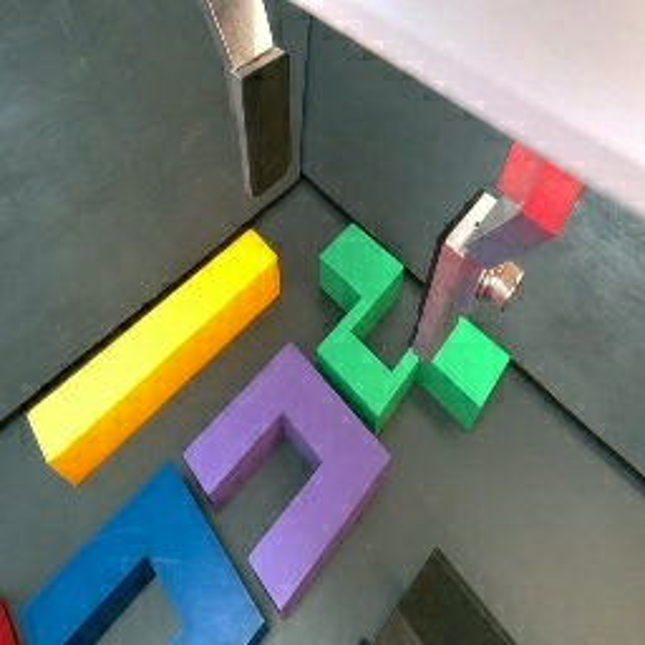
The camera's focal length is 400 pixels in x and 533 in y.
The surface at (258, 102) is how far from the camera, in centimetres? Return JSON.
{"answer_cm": 12.2}

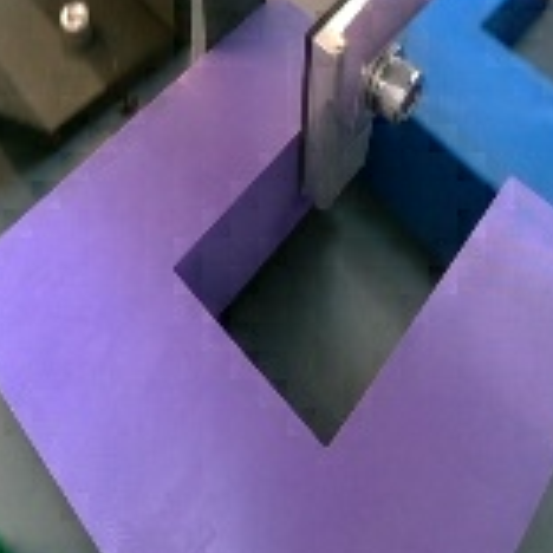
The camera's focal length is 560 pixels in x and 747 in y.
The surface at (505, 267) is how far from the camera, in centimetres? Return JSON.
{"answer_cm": 12.3}

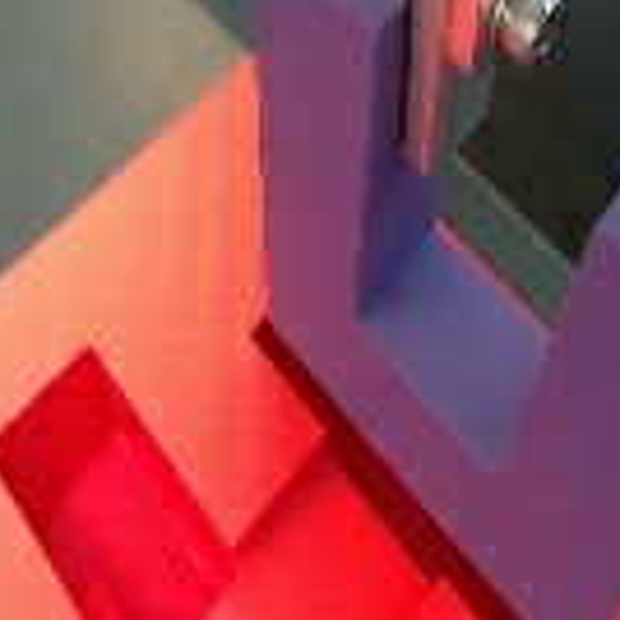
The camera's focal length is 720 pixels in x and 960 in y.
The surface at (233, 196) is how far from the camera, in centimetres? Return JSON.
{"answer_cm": 22.9}

